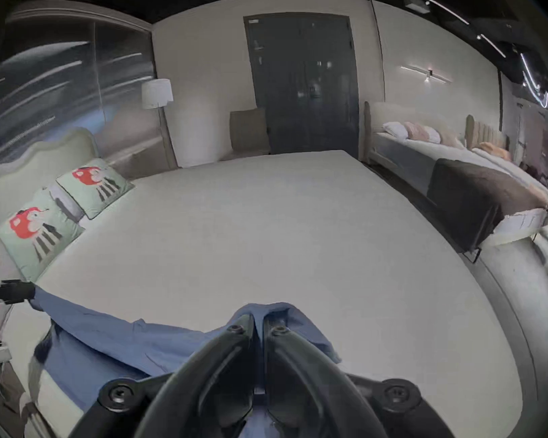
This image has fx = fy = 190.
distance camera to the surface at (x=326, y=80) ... 2155 mm.
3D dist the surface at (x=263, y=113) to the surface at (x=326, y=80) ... 1296 mm.
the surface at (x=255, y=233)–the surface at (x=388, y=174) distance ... 2357 mm.
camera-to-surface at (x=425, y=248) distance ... 368 mm.
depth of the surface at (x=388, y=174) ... 2164 mm.
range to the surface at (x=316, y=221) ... 499 mm.
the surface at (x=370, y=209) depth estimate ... 531 mm.
